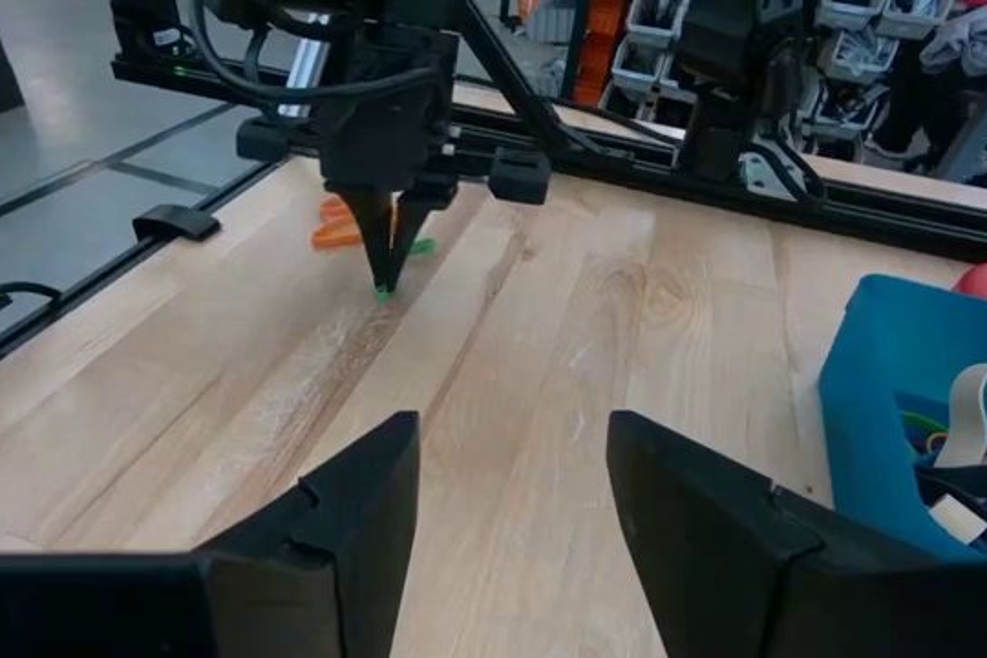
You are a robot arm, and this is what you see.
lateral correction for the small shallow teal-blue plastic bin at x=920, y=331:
right
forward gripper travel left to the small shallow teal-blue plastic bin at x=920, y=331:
9 inches
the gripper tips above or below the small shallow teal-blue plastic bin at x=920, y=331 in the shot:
below
